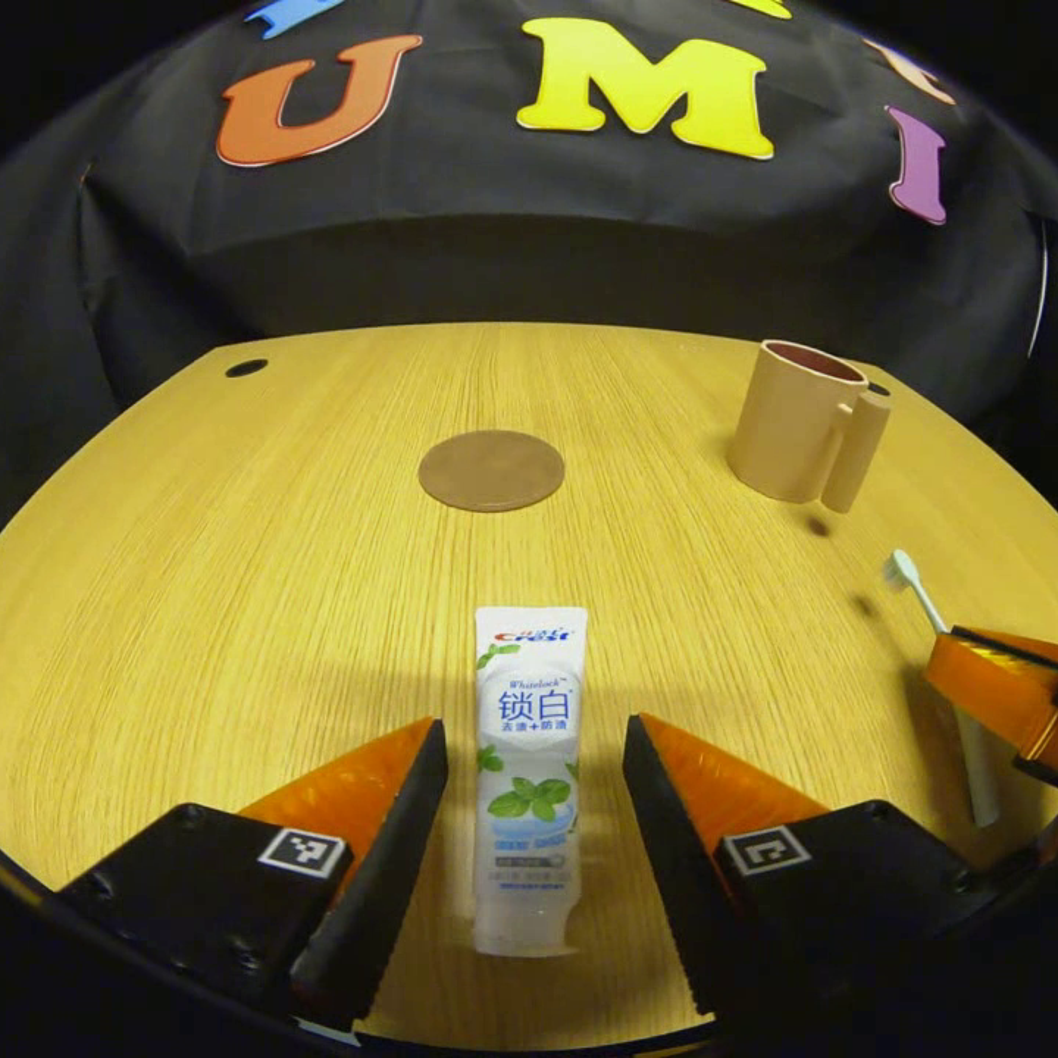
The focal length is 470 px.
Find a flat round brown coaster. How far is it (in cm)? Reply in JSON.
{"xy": [490, 469], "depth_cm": 30.5}
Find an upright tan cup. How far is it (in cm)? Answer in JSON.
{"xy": [792, 440], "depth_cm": 25.4}
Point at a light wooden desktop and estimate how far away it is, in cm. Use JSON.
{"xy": [224, 588], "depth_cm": 21.3}
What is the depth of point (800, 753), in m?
0.157
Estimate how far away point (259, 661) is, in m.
0.182
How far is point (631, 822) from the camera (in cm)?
13.9
